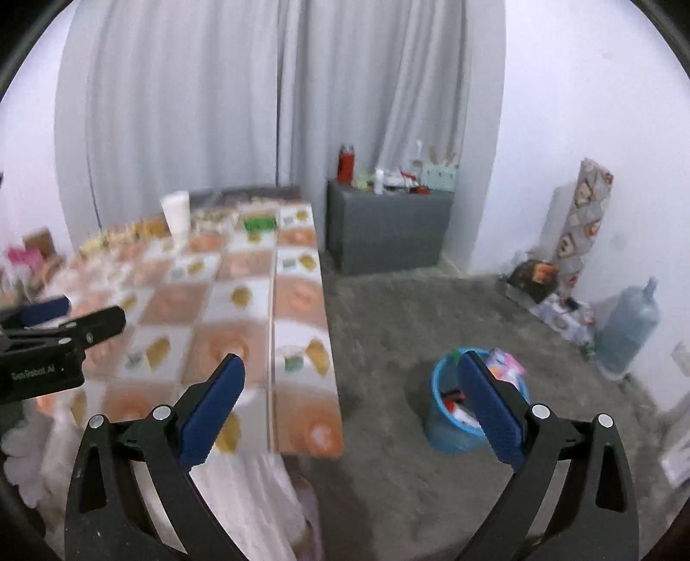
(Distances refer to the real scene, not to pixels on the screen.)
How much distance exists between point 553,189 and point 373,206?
3.661 ft

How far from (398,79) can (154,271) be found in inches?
52.30

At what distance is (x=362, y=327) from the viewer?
95.7 cm

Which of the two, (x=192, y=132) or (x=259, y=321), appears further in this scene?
(x=192, y=132)

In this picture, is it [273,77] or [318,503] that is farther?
[273,77]

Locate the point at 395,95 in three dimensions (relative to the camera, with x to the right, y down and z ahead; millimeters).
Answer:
(211, -941, 1076)

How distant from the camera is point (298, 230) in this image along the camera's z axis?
51.1 centimetres

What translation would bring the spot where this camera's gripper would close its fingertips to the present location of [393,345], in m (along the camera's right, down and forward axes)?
(0.136, 0.177, 0.768)

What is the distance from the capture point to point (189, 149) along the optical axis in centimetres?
95.5

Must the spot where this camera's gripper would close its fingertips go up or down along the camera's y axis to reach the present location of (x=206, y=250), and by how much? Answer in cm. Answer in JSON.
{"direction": "up", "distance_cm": 9.6}

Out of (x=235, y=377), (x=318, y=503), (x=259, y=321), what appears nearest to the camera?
(x=235, y=377)

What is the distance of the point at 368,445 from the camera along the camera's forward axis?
598mm

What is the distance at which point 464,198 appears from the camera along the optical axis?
1242 mm

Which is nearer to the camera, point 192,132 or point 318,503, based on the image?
point 318,503

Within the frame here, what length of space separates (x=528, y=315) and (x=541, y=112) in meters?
1.025

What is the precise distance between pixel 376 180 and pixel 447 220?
426mm

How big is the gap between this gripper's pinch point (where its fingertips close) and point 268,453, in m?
0.126

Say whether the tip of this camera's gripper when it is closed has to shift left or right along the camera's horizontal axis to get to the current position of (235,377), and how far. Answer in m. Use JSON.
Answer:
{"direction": "left", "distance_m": 0.049}

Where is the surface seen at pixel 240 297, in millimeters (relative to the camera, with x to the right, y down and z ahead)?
(-149, 18, 329)

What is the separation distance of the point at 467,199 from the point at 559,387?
98.0 cm

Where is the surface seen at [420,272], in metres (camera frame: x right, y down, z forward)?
(0.331, -0.053, 1.290)

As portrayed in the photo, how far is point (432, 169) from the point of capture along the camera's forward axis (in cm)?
113.0

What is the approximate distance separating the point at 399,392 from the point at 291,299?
0.551 metres

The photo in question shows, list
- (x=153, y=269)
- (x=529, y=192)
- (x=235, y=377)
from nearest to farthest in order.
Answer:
(x=235, y=377)
(x=153, y=269)
(x=529, y=192)

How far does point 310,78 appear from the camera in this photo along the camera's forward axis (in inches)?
34.12

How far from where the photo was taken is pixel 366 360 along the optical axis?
0.837 metres

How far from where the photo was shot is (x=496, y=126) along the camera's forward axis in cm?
92.1
